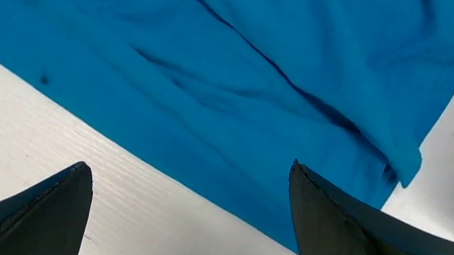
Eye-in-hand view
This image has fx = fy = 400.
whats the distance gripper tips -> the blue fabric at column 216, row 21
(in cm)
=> It's 16 cm.
